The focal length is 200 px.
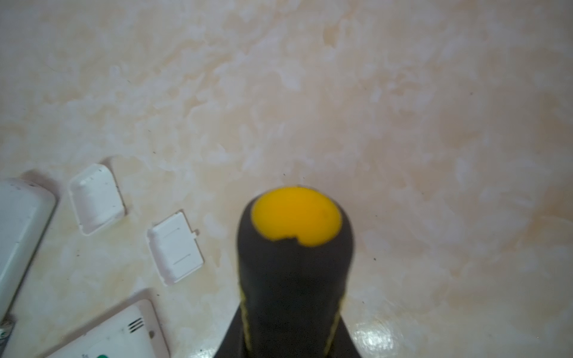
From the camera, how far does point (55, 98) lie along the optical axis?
0.217 meters

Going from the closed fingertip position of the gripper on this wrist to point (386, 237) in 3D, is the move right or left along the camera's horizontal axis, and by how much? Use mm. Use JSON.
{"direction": "right", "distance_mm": 78}

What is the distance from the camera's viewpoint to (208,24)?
0.658ft

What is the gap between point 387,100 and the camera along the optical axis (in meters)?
0.165

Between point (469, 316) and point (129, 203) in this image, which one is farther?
point (129, 203)

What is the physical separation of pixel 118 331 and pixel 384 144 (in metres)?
0.250

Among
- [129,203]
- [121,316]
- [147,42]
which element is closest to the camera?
[121,316]

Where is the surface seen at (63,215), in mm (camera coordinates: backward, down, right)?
(-196, 32, -217)

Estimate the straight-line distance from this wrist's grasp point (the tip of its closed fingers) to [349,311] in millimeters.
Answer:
84

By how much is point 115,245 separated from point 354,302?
212 millimetres

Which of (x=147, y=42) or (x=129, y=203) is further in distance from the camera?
(x=147, y=42)

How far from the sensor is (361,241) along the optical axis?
0.505 ft

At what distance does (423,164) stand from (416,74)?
0.071 meters

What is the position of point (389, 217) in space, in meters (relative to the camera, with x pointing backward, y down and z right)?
(-0.153, 0.027, 0.080)

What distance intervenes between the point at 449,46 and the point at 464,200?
117mm

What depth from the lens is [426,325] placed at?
0.141 metres

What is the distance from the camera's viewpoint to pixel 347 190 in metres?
0.160

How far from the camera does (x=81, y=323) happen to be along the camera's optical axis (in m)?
0.179

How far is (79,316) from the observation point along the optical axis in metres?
0.180

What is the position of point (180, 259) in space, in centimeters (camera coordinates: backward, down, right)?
(-17.0, 6.3, -8.9)

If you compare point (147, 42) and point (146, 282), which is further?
point (147, 42)

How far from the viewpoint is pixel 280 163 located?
0.171m

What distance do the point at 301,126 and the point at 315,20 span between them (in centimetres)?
9.6

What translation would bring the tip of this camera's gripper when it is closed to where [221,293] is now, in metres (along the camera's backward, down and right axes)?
(-0.070, 0.037, -0.051)

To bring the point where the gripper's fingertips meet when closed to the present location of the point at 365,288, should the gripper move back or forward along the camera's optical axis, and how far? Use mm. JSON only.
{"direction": "forward", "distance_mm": 55}

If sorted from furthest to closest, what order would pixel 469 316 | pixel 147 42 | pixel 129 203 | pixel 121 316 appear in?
1. pixel 147 42
2. pixel 129 203
3. pixel 121 316
4. pixel 469 316

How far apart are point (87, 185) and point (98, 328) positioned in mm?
118
